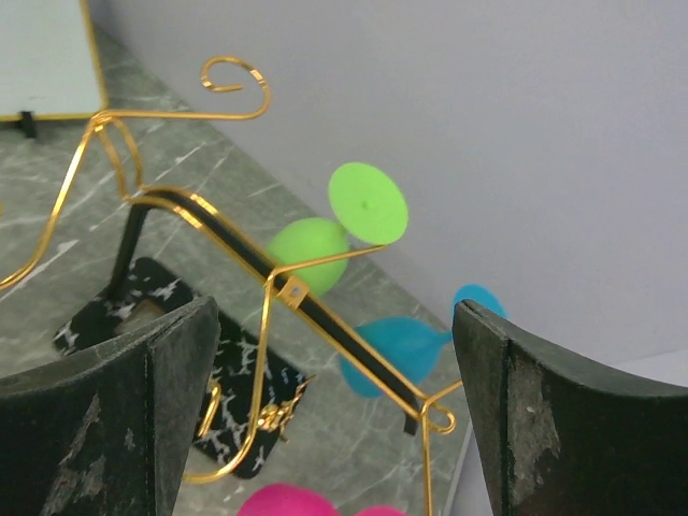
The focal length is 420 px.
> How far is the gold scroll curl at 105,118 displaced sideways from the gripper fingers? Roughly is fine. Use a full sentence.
To line the gripper up with the gold scroll curl at 105,118, it needs to move 6 in to the left.
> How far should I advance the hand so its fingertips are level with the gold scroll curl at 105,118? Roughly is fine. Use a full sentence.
Along the gripper's pointing direction, the gold scroll curl at 105,118 lies ahead of the fingertips by 6 in.
